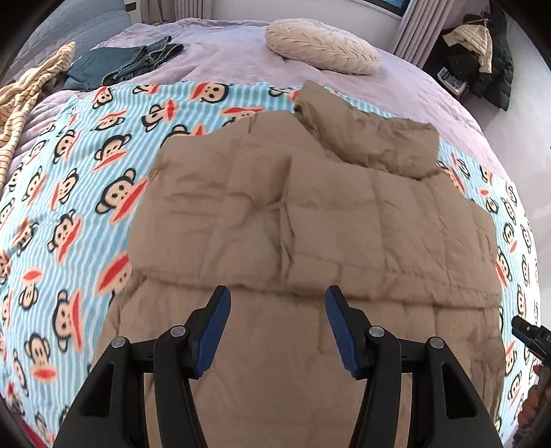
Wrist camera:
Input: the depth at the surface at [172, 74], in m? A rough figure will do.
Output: 0.37 m
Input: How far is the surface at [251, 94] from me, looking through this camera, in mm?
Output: 322 mm
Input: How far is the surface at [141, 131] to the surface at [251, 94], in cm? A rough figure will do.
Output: 21 cm
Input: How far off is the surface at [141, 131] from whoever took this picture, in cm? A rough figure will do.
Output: 28 cm
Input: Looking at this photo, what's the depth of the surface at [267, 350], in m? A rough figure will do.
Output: 0.15 m
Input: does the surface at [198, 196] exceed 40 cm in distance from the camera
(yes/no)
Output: no
